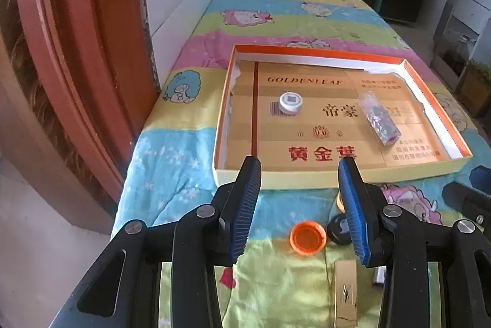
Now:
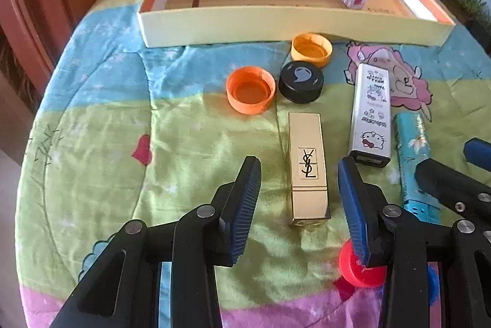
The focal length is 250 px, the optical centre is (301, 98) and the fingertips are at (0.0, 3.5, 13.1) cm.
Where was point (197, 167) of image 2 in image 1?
[271, 292]
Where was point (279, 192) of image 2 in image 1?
[325, 307]
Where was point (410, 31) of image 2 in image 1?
[433, 170]
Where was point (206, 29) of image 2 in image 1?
[271, 183]
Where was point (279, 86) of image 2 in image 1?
[327, 234]
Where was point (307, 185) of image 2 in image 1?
[344, 306]
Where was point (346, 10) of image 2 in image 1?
[384, 165]
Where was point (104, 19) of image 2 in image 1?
[169, 142]
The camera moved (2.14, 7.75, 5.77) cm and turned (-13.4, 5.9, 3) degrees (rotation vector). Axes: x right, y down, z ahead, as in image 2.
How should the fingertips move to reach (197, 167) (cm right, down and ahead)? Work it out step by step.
Match in image 1: (271, 292)
Lens distortion: too large to triangulate
Depth ~ 12.2 cm
Right of the camera ~ -5.5 cm
Down from the camera ~ 3.6 cm
From the fingertips = (right, down, depth) - fingertips = (-5.5, 3.6, 12.2) - (0.0, 3.5, 13.1) = (-5.5, 0.1, -0.9) cm
Would closing now pinch that exact spot? no
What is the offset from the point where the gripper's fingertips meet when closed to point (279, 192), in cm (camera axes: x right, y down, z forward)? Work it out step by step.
Match in image 1: (325, 307)
Lens distortion: too large to triangulate
Depth ~ 12.4 cm
Right of the camera ~ -1.1 cm
Down from the camera ~ 4.9 cm
From the fingertips = (right, down, depth) - fingertips = (-1.1, 4.9, 12.4) - (0.0, 3.5, 13.1) = (-1.1, 1.4, -0.7) cm
Would closing now pinch that exact spot? maybe
